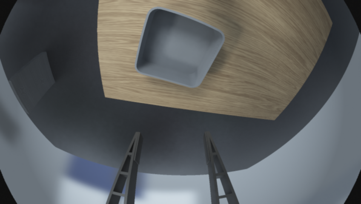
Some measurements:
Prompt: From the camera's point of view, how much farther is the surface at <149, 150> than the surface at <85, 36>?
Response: ~59.1 inches

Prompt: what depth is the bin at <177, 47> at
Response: ~12.6 inches

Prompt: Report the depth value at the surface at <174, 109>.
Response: ~56.4 inches

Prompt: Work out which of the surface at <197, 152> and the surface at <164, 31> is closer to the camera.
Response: the surface at <164, 31>

